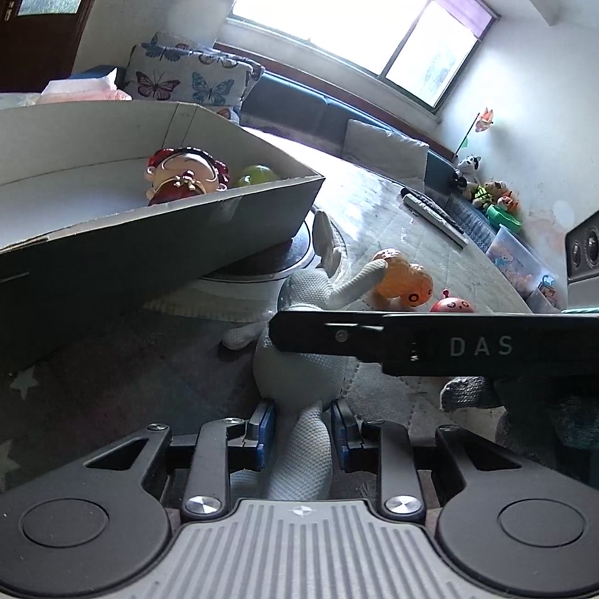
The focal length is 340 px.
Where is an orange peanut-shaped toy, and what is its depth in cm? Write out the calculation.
Location: (407, 281)
Endpoints: (387, 298), (411, 263)
Size in the image = sqrt((411 - 387)^2 + (298 - 263)^2) = 42 px
Actual size: about 3.8 cm
Depth = focal length * actual size / size in the image = 340 * 3.8 / 42 = 30.8 cm
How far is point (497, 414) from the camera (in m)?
0.27
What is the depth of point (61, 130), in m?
0.20
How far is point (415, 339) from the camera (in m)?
0.10
